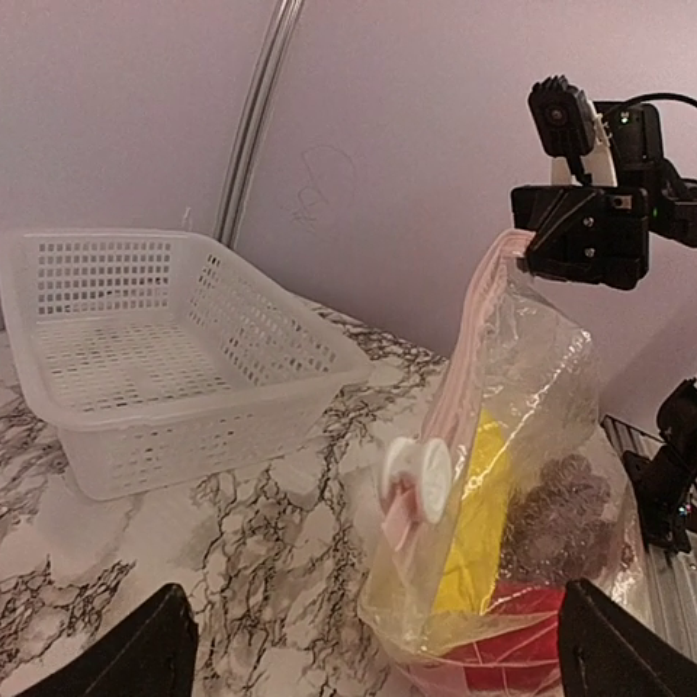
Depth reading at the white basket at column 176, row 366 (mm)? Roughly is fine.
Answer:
about 483mm
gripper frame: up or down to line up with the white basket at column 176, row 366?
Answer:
down
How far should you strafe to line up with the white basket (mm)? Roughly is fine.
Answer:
left by 205mm
